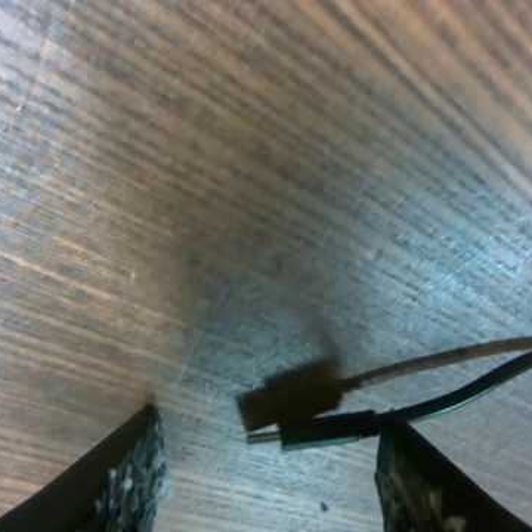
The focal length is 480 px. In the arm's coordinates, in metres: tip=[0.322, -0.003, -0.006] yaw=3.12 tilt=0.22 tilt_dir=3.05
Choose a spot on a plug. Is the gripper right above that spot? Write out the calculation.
Plug: pixel (314, 430)
Going straight down, the gripper lands at: (265, 409)
Offset right in the picture ≈ 0.010 m
Offset up in the picture ≈ -0.005 m
Picture right, in the arm's axes = (cos(yaw), sin(yaw)) = (cos(3.12), sin(3.12)) = (-1.000, 0.022)
Picture up, in the arm's axes = (-sin(yaw), cos(yaw)) = (-0.022, -1.000)
Move = offset right × picture right + offset up × picture up = 0.010 × (-1.000, 0.022) + (-0.005) × (-0.022, -1.000) = (-0.010, 0.005) m
Target = tip + move = (0.322, -0.003) + (-0.010, 0.005) = (0.312, 0.002) m
Length of the move = √((-0.010)² + 0.005²) = 0.011 m
Lined up (within 0.02 m)? 0.011 < 0.02, so yes
